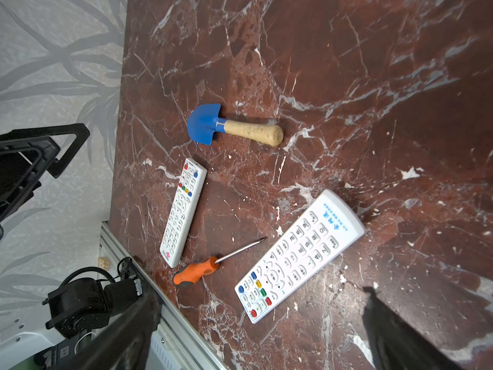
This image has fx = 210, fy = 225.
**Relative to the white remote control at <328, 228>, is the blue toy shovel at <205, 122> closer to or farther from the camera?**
Farther.

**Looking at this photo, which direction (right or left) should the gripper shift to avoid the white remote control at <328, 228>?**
Left.

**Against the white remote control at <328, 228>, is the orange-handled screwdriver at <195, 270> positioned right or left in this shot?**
Left.

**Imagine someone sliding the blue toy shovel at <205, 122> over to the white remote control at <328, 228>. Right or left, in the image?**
Right.

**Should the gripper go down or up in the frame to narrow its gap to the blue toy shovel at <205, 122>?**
Up.

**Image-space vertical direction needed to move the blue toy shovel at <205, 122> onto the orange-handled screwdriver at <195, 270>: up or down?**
Down.

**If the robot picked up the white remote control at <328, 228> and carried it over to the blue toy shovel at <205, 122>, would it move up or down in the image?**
Up.

